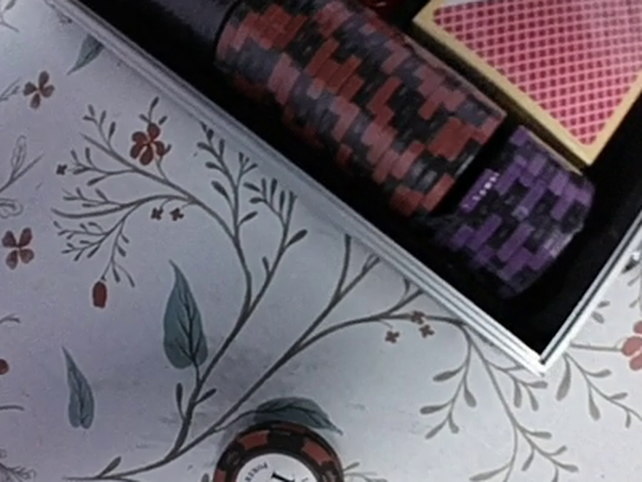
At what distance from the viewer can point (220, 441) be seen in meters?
0.163

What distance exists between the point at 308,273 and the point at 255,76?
6.2 centimetres

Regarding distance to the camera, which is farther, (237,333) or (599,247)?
(237,333)

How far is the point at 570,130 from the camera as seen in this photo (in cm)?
13.8

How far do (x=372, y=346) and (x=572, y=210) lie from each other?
74mm

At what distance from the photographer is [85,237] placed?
168mm

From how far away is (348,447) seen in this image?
161mm

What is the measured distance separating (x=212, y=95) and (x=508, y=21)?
84 mm

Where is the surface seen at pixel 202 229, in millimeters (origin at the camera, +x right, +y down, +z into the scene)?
(-37, -4, 167)

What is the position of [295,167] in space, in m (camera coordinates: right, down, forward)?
(-0.006, -0.018, 0.134)

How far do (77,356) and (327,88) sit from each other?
0.117 m

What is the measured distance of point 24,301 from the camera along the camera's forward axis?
0.552 feet

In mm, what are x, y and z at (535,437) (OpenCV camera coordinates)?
(68, 64, 158)

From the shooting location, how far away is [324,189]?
0.133m

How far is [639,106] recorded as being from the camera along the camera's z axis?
0.138 meters

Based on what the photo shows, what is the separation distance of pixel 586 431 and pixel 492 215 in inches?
3.61

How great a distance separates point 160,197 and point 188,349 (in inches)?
1.89

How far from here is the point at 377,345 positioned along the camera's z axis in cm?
16.2

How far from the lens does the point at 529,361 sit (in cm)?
12.7

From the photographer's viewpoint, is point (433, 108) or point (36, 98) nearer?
point (433, 108)
